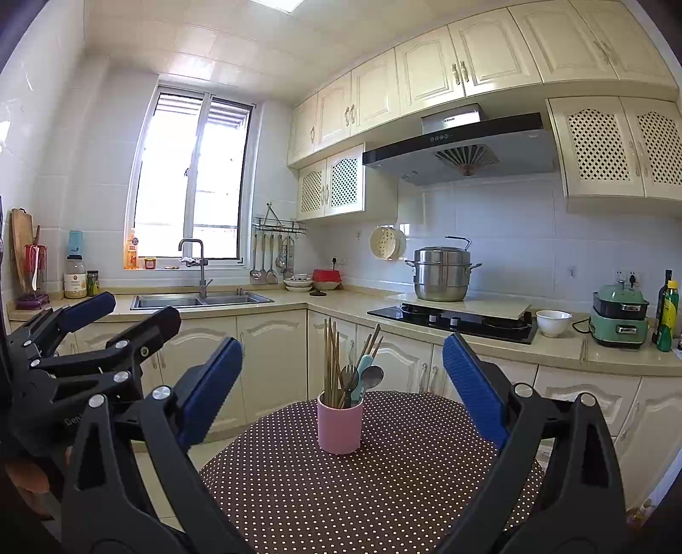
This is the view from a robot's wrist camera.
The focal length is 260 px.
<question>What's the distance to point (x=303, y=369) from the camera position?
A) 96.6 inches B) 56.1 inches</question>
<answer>B)</answer>
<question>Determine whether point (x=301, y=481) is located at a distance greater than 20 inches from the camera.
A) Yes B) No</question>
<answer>B)</answer>
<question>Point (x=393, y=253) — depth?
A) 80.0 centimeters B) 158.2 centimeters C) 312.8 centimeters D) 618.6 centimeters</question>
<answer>B)</answer>
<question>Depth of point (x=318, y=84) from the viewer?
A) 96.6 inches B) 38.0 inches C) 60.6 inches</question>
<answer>C)</answer>
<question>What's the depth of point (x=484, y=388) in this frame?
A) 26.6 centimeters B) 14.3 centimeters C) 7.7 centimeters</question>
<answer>C)</answer>
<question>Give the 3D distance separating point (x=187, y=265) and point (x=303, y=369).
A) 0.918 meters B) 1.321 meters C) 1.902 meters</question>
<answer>A)</answer>
